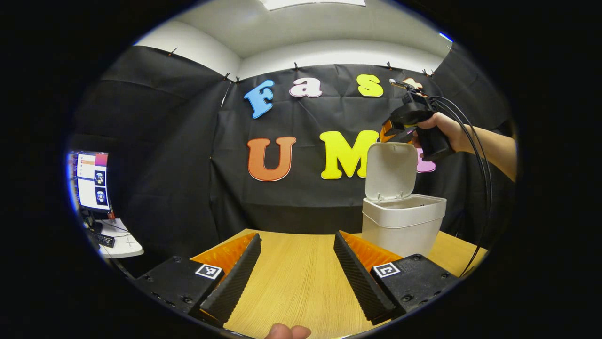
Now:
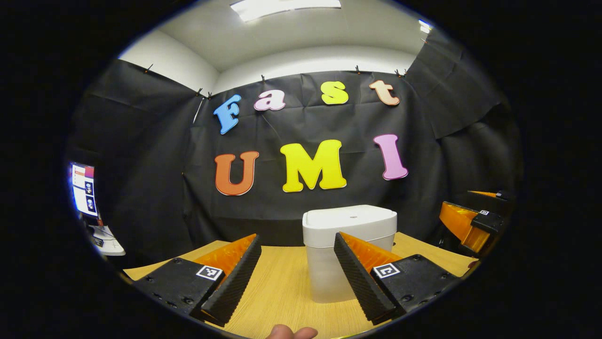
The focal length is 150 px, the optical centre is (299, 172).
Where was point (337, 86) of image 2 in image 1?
[372, 80]
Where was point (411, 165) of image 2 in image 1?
[437, 160]
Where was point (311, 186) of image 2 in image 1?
[350, 174]
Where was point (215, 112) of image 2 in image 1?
[246, 96]
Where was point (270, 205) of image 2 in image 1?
[308, 192]
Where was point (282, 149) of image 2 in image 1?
[321, 136]
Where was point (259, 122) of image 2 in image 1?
[296, 108]
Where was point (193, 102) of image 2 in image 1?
[220, 86]
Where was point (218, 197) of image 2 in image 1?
[251, 183]
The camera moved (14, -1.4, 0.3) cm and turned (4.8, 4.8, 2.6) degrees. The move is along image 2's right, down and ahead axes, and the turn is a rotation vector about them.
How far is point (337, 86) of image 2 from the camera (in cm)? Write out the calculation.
In image 1: (372, 80)
Lens distortion: too large to triangulate
Estimated depth ≈ 84.5 cm
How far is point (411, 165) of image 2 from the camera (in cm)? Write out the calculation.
In image 1: (437, 160)
Lens distortion: too large to triangulate
Estimated depth ≈ 68.1 cm
